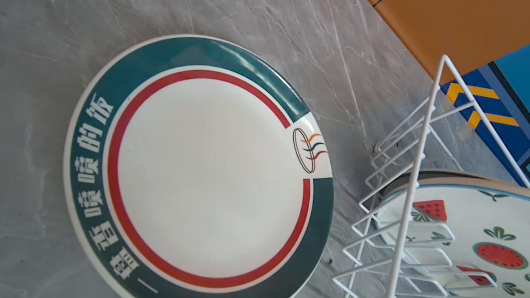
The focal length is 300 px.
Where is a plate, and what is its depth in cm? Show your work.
Pixel: (198, 184)
Endpoints: (68, 207), (327, 158)
Size in the image = sqrt((327 - 68)^2 + (207 - 158)^2) = 264 px
Real size: about 19.6 cm
Depth = focal length * real size / size in the image = 300 * 19.6 / 264 = 22.3 cm
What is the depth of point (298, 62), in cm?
33.7
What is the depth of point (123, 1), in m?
0.24
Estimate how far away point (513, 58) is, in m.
0.50
